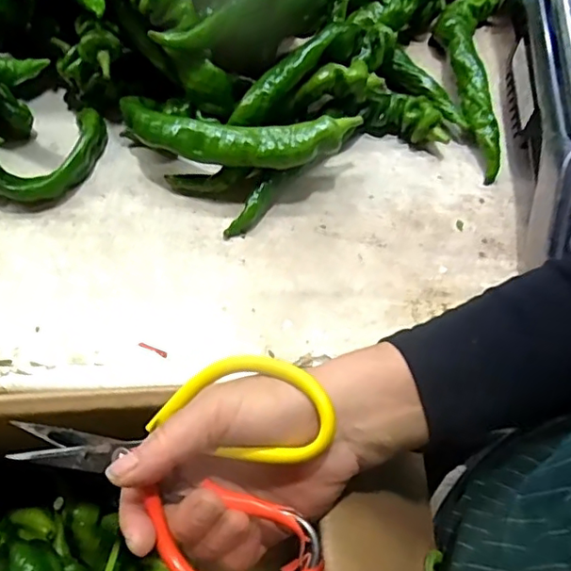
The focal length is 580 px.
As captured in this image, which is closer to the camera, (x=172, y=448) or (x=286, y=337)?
(x=172, y=448)

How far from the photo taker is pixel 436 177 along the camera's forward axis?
0.56 m

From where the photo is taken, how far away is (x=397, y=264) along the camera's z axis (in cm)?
52.2

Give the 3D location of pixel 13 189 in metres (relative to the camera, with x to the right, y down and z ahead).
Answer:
(-0.242, -0.085, 0.501)

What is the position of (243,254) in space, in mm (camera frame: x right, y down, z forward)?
(-39, -27, 519)

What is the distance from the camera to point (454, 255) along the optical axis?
0.53m

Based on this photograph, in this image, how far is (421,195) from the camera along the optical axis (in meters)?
0.55

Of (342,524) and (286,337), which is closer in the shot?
(342,524)

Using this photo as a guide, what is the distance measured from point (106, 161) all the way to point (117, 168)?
0.01 metres

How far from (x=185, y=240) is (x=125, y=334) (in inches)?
4.02

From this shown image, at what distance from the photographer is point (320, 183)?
21.87 inches

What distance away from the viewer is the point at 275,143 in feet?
1.61

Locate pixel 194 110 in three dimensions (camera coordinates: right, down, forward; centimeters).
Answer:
(-8.4, -15.8, 52.7)

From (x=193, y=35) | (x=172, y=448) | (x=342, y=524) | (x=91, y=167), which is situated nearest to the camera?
(x=172, y=448)

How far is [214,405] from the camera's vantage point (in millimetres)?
261

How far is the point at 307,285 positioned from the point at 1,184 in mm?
284

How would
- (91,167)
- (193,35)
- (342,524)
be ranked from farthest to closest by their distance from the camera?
(91,167), (193,35), (342,524)

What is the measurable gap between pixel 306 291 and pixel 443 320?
0.19 meters

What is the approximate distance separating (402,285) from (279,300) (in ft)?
0.36

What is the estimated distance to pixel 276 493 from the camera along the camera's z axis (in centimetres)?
28.6

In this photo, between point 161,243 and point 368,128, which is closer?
point 161,243

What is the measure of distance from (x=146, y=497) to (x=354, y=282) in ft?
0.97

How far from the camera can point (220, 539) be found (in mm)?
262
